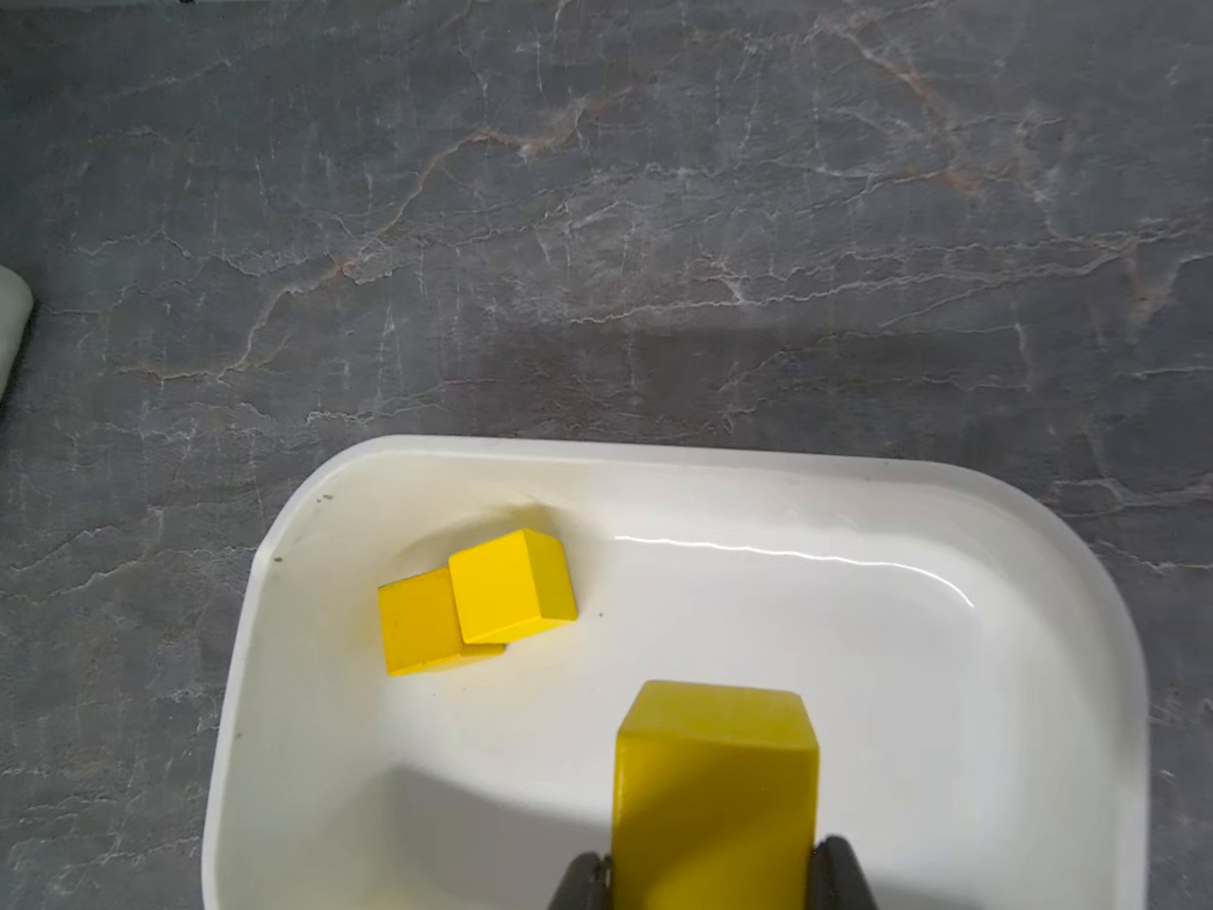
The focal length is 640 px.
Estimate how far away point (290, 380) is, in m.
0.29
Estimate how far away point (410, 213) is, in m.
0.29
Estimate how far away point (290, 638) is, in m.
0.21
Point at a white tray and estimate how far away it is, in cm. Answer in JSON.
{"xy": [888, 587], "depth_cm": 21.5}
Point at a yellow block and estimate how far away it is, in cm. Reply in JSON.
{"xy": [718, 749], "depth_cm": 8.8}
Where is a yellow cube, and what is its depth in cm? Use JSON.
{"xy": [421, 635], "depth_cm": 22.2}
